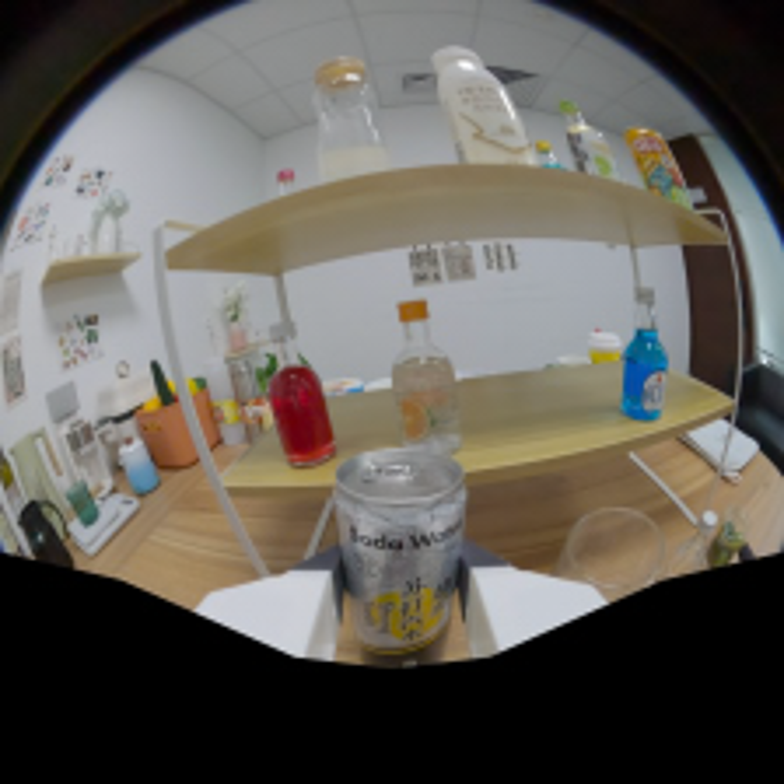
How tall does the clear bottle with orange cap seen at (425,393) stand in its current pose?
9.3 cm
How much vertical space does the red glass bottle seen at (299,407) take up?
9.2 cm
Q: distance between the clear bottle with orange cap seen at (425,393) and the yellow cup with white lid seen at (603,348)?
59.7 cm
